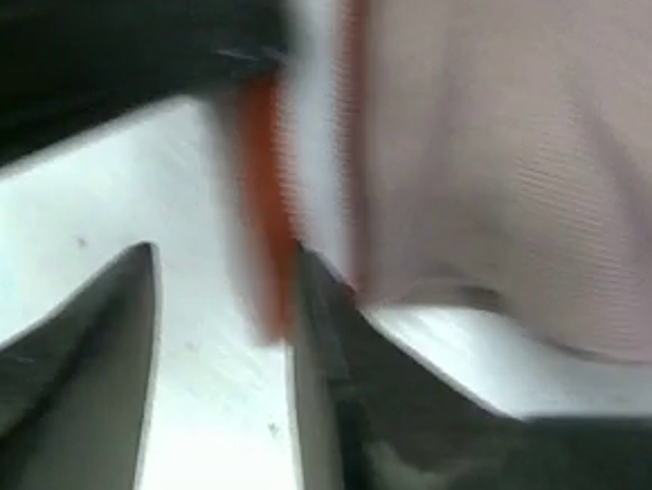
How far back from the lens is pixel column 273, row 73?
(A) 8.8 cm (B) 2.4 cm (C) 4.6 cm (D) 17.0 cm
(D)

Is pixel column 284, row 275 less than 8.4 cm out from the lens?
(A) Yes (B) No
(B)

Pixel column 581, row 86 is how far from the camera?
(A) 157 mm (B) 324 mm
(A)

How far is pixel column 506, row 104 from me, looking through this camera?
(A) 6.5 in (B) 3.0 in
(A)

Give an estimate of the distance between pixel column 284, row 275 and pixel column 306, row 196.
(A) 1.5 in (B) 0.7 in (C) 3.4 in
(B)

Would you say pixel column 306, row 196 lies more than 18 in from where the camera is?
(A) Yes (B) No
(B)

